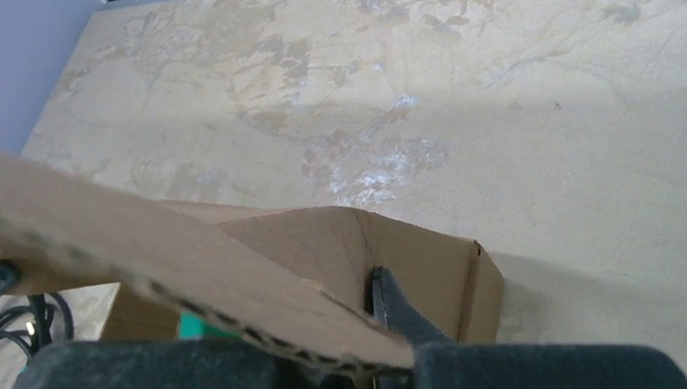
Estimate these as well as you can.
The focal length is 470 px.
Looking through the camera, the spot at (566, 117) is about 29.6 centimetres away.
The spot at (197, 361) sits 3.5 centimetres from the camera.
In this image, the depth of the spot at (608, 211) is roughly 26.4 centimetres.
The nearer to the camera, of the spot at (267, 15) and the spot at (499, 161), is the spot at (499, 161).
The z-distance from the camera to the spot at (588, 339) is 24.7 centimetres.
